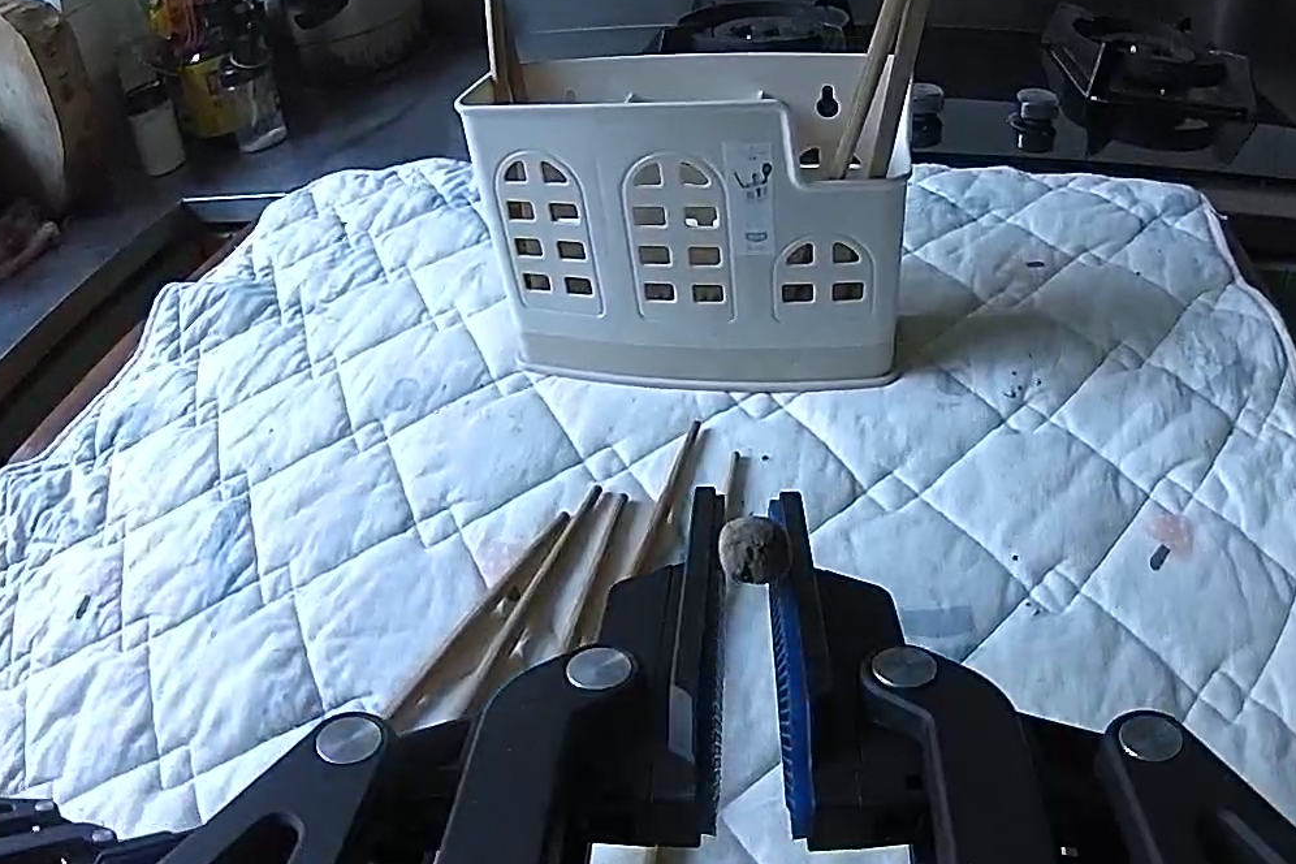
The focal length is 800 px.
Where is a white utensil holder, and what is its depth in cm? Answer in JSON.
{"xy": [669, 236], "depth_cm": 33.9}
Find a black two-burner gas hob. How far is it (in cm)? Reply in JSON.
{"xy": [1110, 95], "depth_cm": 72.8}
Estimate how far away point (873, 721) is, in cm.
7.6
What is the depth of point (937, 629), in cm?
26.2
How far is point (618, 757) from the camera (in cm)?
7.0
